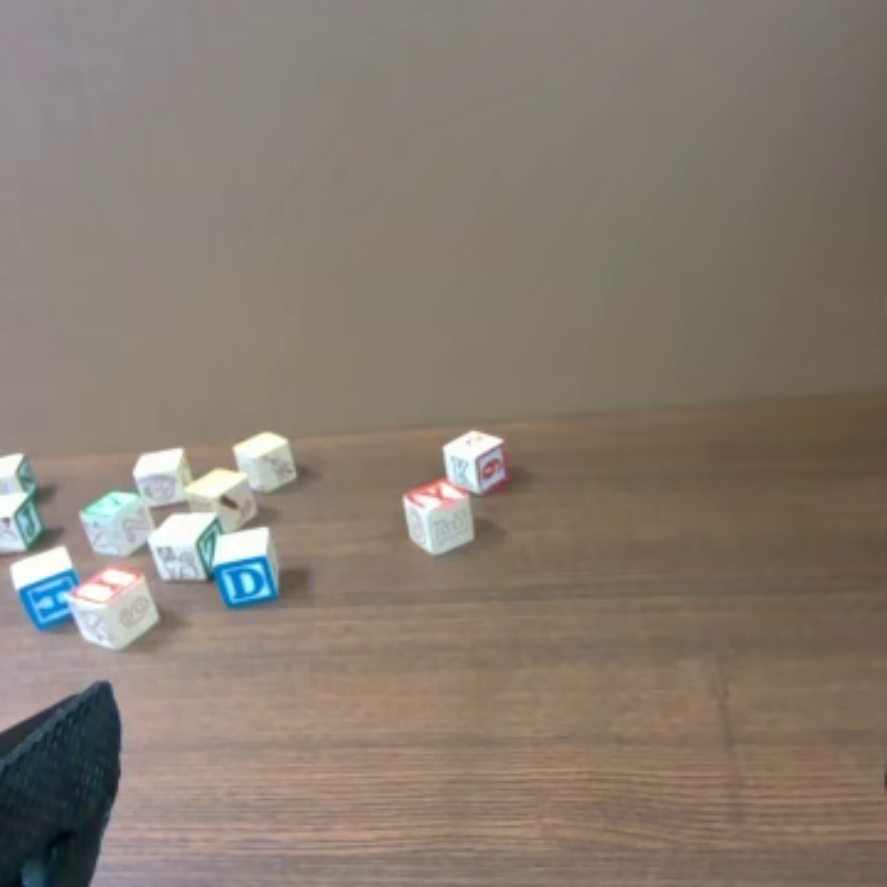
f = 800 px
After mirroring the image left-to-right, is the blue-marked cube @ (247, 555) on the right or left side?
Answer: right
In the camera image, with column numbers increasing rightward, does the pale block @ (439, 508) have a larger or smaller column number than the gripper?
Answer: smaller
To wedge a folded napkin into the gap between the pale block @ (439, 508) and the blue-marked cube @ (247, 555), which side of the pale block @ (439, 508) should it go against, from the camera's view: right or left?
Answer: left
